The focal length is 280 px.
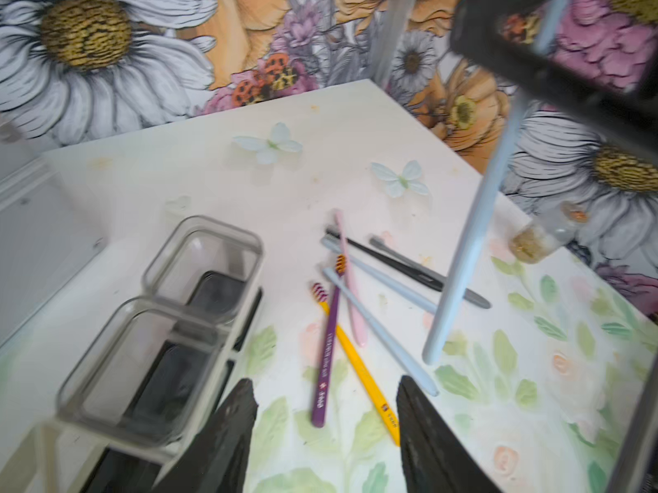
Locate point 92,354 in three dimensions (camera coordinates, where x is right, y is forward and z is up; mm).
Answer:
(-154, 181, -66)

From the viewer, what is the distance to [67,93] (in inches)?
14.69

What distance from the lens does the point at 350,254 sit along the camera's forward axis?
15.53 inches

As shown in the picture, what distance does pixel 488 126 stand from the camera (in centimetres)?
56.8

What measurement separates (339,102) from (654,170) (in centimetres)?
53.7

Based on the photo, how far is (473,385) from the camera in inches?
13.01

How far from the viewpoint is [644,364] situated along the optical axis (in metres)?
0.39

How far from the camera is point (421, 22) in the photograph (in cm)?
58.6

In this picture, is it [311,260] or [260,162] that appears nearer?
[311,260]

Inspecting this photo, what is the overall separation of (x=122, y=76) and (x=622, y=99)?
53.9 centimetres

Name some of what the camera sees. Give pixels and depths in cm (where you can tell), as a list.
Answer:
- light-blue toothbrush (476, 240)
- toothbrush holder (202, 260)
- yellow toothbrush (363, 375): 30.7 cm
- purple toothbrush (326, 354): 30.6 cm

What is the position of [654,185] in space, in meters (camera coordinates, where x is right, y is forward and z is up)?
(0.495, 0.421, 0.088)

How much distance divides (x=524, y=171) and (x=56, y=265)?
73.9 centimetres

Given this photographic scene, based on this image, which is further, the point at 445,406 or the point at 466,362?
the point at 466,362

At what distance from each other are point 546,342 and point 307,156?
44.4cm

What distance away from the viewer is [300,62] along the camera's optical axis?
1.856ft

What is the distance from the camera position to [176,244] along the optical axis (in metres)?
0.24

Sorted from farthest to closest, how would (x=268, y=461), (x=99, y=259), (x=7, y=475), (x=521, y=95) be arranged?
(x=99, y=259) → (x=268, y=461) → (x=7, y=475) → (x=521, y=95)
